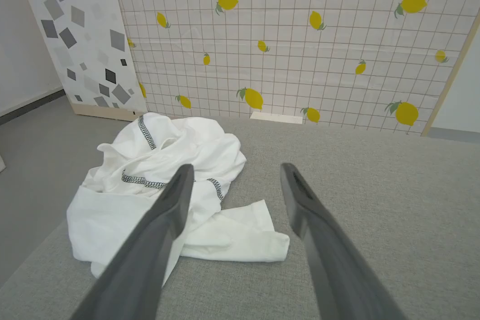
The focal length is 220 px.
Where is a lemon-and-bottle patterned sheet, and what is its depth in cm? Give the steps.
Location: (340, 62)
Edges: (135, 67), (452, 67)
Apparent span = 452 - 135 = 317 px
True span ≈ 125.0 cm
Depth = focal length × true span / apparent span = 220 × 125.0 / 317 = 86.8 cm
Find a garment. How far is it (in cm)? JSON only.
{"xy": [161, 143], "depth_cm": 29.6}
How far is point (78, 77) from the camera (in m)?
1.185
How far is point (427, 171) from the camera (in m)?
0.306
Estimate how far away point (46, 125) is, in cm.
132.5
